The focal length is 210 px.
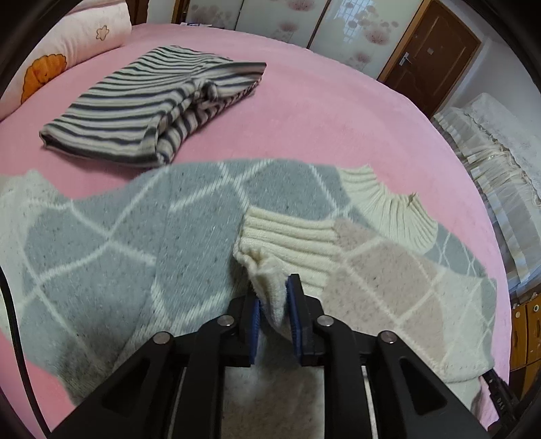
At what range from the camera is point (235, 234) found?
0.127 m

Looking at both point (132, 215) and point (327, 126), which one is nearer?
point (132, 215)

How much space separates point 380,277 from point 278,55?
0.753 meters

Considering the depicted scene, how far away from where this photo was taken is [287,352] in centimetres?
10.1

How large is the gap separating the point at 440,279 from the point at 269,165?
208mm

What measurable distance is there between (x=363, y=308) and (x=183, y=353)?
0.114m

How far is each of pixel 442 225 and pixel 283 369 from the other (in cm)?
28.4

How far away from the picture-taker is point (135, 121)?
14.0 cm

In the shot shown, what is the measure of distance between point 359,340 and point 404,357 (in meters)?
0.022

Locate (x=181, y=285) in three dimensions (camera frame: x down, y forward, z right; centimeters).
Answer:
(3.0, 10.2, -4.7)

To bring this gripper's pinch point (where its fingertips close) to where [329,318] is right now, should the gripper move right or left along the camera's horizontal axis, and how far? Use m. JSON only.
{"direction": "right", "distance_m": 0.025}

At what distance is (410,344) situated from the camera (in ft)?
0.372

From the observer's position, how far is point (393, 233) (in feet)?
0.576

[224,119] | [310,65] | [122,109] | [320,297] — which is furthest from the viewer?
[310,65]

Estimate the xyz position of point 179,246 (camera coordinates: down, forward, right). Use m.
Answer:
(0.010, 0.112, -0.052)

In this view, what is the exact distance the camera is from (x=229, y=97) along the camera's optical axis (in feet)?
0.688

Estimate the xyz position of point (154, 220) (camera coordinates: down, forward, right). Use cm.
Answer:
(-0.5, 11.4, -7.0)

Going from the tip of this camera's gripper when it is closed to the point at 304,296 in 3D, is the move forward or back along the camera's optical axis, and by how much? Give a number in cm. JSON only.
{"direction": "back", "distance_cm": 3.7}

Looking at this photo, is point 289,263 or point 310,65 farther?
point 310,65

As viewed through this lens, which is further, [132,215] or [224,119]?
[224,119]

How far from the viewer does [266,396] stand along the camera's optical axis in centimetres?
8.4

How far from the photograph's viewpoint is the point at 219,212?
0.132m

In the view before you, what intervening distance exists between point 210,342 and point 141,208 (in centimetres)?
9.5

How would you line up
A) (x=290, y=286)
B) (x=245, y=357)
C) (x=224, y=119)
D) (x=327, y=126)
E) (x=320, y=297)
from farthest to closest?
1. (x=327, y=126)
2. (x=224, y=119)
3. (x=320, y=297)
4. (x=290, y=286)
5. (x=245, y=357)

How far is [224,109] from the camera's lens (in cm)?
22.9

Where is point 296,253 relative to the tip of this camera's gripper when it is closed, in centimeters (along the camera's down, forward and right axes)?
(-1.9, 0.1, 1.7)

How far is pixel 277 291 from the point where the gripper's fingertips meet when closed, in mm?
32
